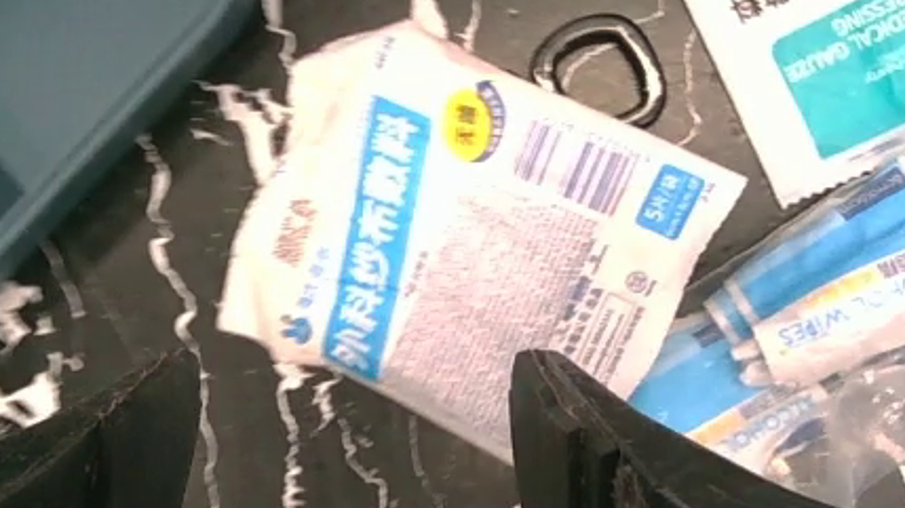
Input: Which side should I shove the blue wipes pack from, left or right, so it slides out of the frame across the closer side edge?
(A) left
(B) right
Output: A
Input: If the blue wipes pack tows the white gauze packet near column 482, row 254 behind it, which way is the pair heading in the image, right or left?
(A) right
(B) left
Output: A
